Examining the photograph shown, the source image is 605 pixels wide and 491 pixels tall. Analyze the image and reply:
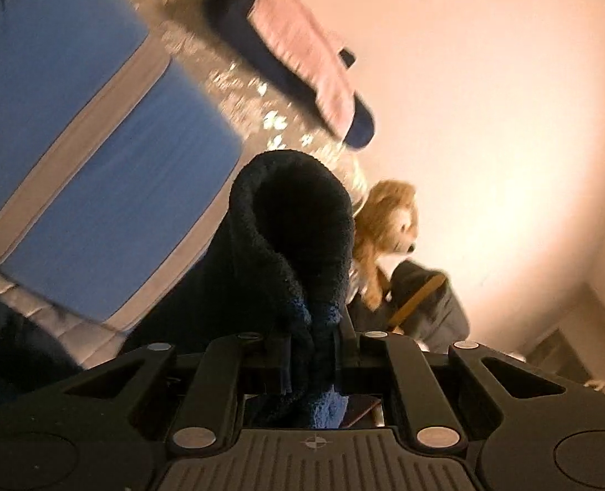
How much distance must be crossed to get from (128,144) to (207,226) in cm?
15.9

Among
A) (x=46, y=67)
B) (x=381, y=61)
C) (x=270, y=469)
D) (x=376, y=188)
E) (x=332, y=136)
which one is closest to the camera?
(x=270, y=469)

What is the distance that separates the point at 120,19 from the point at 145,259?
0.926 feet

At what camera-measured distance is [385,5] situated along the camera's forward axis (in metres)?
0.728

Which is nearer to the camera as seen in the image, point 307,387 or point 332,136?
point 307,387

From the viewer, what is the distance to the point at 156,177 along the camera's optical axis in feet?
1.451

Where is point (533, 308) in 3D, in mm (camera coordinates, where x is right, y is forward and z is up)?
(1564, 2467, -452)

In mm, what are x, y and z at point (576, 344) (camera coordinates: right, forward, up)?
(2491, 3075, -950)

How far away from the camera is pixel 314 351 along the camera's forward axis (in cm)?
11.1

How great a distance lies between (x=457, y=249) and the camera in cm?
146.3

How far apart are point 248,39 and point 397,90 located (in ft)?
1.709

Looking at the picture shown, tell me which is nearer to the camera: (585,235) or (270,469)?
(270,469)

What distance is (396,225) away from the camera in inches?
38.05

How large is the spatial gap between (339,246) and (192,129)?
1.255 feet

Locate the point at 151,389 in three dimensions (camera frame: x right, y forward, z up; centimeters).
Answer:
(-3.1, 7.6, -3.0)

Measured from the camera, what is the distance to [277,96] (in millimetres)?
584

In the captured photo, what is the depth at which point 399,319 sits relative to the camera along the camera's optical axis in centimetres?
107.0

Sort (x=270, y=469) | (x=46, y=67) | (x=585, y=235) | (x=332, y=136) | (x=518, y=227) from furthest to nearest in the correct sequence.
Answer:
(x=585, y=235) > (x=518, y=227) > (x=332, y=136) > (x=46, y=67) > (x=270, y=469)

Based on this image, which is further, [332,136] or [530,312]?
[530,312]

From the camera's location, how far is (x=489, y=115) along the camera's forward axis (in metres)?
1.060

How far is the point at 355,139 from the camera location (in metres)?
0.696

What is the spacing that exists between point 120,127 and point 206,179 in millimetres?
133

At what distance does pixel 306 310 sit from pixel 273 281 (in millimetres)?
12
